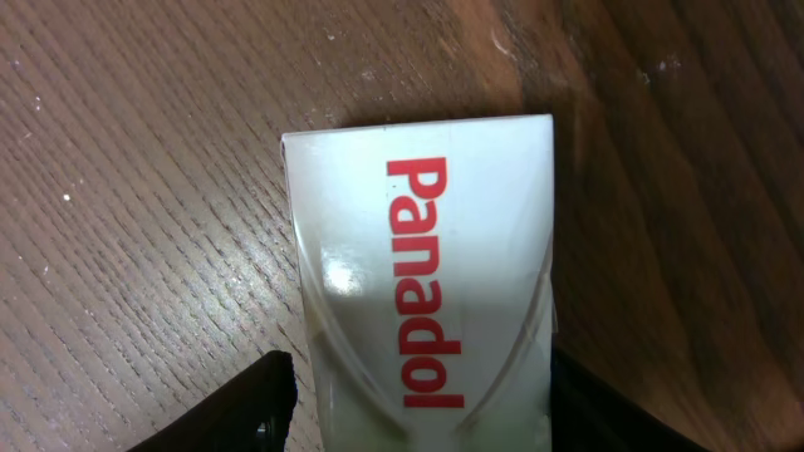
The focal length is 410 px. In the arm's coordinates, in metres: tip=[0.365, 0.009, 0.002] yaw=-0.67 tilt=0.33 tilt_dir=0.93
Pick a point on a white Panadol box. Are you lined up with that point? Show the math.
White Panadol box: pixel (421, 276)
Going straight down, the gripper lands at: (400, 370)
Error right in the image ≈ 0.004 m
Error up in the image ≈ 0.027 m
Image right, in the arm's axes = (cos(yaw), sin(yaw)) = (cos(-0.67), sin(-0.67)) = (0.784, -0.621)
Image up, in the arm's axes = (-sin(yaw), cos(yaw)) = (0.621, 0.784)
Move = error right * image right + error up * image up = 0.004 * (0.784, -0.621) + 0.027 * (0.621, 0.784) = (0.020, 0.019) m
Goal = tip + move = (0.365, 0.009) + (0.020, 0.019) = (0.385, 0.028) m
Distance to move = sqrt(0.020^2 + 0.019^2) = 0.028 m
Lined up (within 0.02 m)? 0.028 >= 0.02, so no
